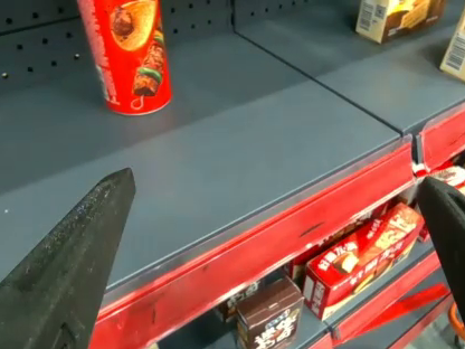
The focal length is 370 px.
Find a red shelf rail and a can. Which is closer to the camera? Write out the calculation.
Red shelf rail: pixel (462, 126), depth ≈ 36.2 cm
Can: pixel (121, 21), depth ≈ 28.7 cm
Compare the depths: 28.7 < 36.2
Closer: can
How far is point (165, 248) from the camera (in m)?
0.245
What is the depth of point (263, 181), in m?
0.289
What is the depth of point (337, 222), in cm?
30.1
